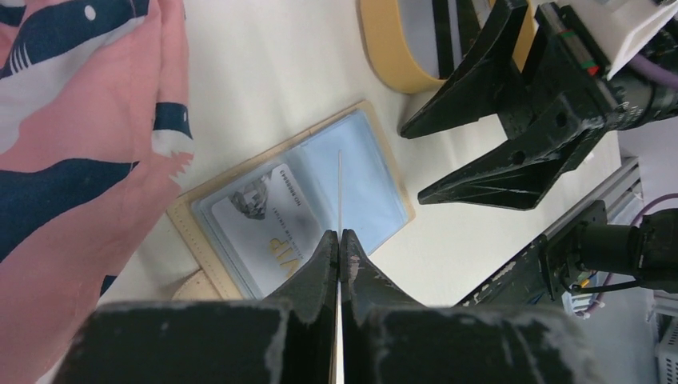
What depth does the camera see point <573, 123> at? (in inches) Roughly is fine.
Estimated at 6in.

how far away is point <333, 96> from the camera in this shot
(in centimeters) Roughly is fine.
Depth: 25cm.

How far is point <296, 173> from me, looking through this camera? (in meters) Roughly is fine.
Depth: 0.22m.

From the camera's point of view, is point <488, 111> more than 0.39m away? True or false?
False

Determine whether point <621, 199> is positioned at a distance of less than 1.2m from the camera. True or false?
True

